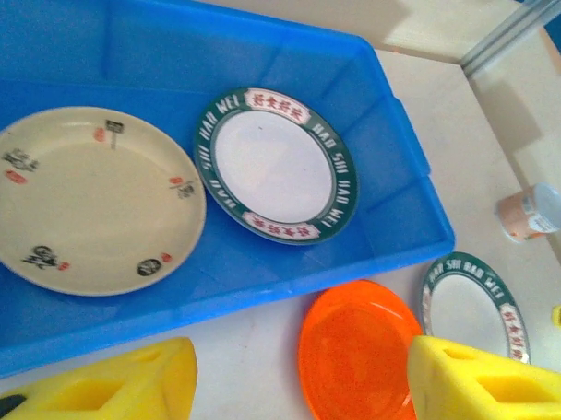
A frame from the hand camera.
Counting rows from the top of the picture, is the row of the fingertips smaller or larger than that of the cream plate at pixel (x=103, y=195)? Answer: larger
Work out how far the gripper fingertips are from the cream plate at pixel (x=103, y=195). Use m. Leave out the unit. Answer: 0.246
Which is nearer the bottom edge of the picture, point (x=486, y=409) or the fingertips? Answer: point (x=486, y=409)
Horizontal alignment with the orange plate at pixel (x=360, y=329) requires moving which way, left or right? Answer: right
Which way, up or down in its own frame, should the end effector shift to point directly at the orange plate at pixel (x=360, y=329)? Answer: down
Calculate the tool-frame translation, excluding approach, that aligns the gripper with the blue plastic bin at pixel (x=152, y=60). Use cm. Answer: left: 12.8, then up: 6.2
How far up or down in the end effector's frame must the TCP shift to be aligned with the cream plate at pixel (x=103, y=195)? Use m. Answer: down: 0.032
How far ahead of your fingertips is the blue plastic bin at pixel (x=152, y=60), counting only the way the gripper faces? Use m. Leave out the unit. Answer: 0.272
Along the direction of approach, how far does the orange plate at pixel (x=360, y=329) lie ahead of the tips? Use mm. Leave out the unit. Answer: 205
